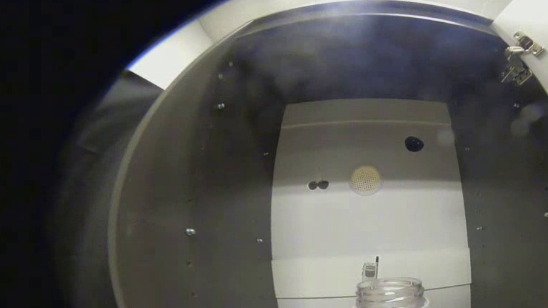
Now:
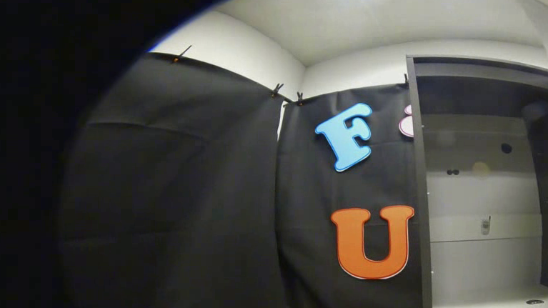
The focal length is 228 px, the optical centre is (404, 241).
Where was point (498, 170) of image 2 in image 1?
[396, 179]
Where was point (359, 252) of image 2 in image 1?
hidden
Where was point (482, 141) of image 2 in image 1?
[374, 135]
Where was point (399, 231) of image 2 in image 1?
hidden
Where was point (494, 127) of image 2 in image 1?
[398, 114]
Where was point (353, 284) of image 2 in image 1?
out of view
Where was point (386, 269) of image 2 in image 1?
out of view
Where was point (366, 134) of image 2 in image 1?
hidden
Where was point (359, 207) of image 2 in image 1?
hidden
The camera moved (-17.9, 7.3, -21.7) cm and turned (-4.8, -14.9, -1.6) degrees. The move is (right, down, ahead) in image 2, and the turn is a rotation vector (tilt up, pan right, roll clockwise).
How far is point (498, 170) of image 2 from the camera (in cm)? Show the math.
Same point in image 1: (396, 179)
Lens distortion: too large to triangulate
Estimated depth ~ 57.8 cm
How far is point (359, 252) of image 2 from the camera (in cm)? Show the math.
Same point in image 1: hidden, so can't triangulate
Estimated depth ~ 82.8 cm
